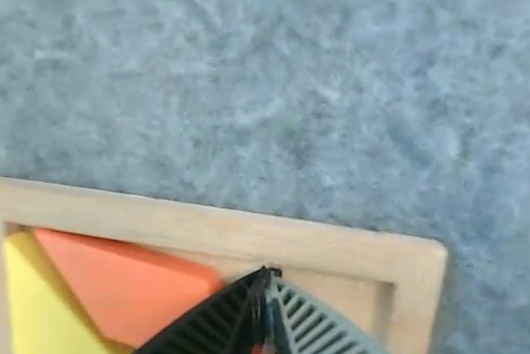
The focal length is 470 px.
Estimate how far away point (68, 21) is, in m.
0.116
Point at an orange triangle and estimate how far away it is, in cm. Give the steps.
Pixel: (129, 284)
Edges: (107, 337), (132, 244)
Size in pixels = sqrt((132 - 107)^2 + (337 - 244)^2) = 96 px
Actual size ≈ 2.8 cm
Depth = focal length * actual size / size in pixels = 470 * 2.8 / 96 = 13.7 cm
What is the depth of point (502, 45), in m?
0.098
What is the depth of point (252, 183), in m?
0.119
